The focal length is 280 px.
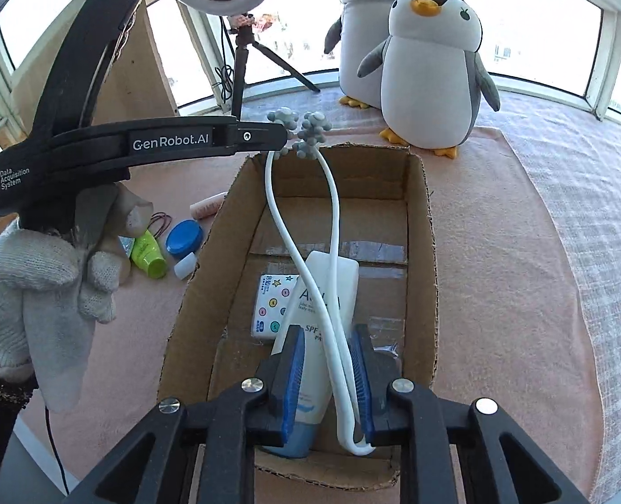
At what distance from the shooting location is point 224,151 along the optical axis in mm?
115

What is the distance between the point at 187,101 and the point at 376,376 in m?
0.686

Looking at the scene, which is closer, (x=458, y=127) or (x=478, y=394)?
(x=478, y=394)

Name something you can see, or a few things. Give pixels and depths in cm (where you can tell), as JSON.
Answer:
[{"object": "cardboard box", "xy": [424, 238], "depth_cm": 19.2}, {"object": "massager", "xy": [334, 238], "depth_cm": 19.3}, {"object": "white sunscreen tube", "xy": [321, 292]}, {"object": "pink mat", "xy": [503, 265], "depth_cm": 21.3}, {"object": "blue lid", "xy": [185, 238], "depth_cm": 29.9}, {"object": "green tube", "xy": [147, 256], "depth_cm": 28.2}]

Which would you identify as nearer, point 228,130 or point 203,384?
point 228,130

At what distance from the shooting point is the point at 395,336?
7.91 inches

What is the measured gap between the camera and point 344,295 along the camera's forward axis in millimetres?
177

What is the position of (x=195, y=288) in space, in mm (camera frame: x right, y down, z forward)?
(-90, 28, 200)

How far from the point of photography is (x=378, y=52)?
0.269 metres

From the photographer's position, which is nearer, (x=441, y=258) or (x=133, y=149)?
(x=133, y=149)

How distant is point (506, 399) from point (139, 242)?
431 millimetres

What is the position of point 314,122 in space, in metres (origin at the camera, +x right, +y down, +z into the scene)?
(0.002, -0.098, 0.192)

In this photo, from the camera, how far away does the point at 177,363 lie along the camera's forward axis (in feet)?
0.568

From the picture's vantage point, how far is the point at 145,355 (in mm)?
241

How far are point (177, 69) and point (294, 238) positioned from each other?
1.719 feet

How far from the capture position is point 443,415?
63 mm

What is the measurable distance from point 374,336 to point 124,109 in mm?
579

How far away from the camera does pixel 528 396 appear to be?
0.480ft
